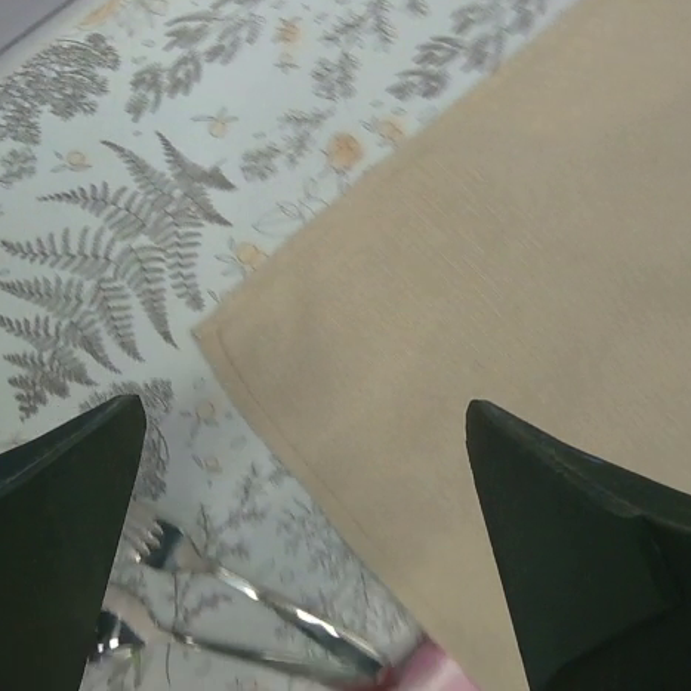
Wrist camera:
the fabric located at (567, 258) offset from the fingertips along pointing direction (centimetres) ... 14.4
the fabric located at (567, 258) left or right of hand ... right
